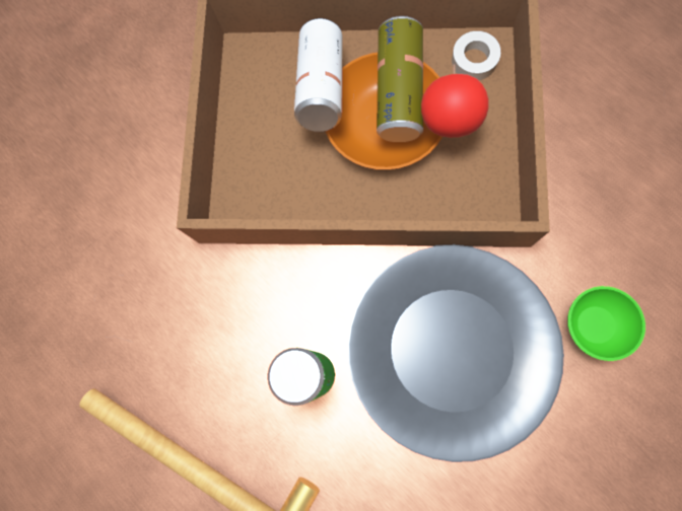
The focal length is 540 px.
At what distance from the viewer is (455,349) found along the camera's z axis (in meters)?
0.609

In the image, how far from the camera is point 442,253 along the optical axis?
2.037 ft

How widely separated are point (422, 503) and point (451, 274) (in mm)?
254

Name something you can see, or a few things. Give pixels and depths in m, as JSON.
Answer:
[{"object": "plate", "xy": [455, 353], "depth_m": 0.608}, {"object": "can", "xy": [400, 79], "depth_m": 0.595}]

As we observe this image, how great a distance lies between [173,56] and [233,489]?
0.551m

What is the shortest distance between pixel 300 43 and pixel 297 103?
9.8 centimetres

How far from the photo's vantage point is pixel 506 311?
0.611 metres

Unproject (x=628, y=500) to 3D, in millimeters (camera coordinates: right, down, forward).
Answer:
(305, 259, 567)

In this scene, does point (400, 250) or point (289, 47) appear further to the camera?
point (289, 47)

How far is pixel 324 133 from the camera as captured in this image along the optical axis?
2.221 feet

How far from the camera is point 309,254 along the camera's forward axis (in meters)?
0.649

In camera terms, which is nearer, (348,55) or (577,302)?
(577,302)

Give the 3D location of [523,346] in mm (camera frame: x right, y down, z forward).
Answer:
(204, 102, 601)

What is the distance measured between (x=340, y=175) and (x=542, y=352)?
312 millimetres

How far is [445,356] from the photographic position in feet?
1.996

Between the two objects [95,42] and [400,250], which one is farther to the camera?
[95,42]

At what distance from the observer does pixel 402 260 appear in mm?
622

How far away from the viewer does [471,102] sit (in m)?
0.556
